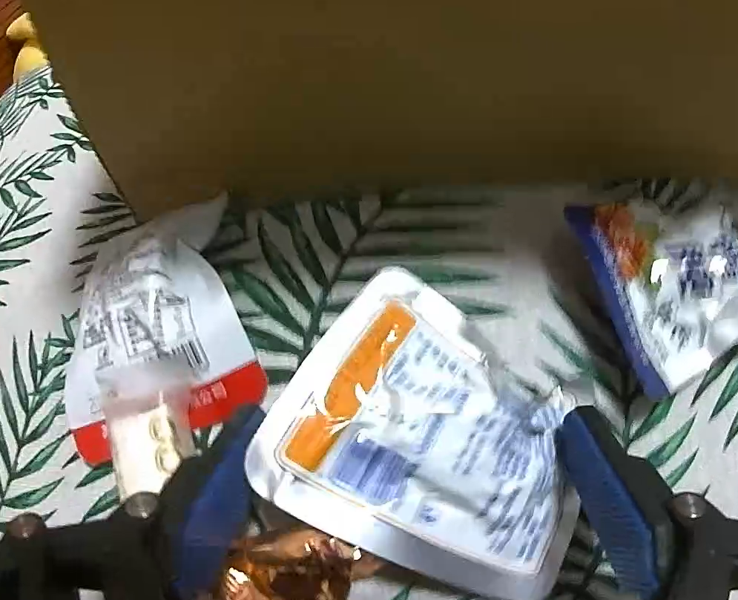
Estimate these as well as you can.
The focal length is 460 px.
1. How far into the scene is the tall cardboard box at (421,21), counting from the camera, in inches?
It's about 4.0 in away.
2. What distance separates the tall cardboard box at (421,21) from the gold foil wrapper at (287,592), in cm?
Best guess: 14.1 cm.
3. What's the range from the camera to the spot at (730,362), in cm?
About 12.0 cm from the camera.
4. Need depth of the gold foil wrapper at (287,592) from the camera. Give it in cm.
Depth: 8.5 cm.
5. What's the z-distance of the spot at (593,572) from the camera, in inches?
The spot at (593,572) sits about 3.8 in away.
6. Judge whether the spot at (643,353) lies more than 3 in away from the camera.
yes
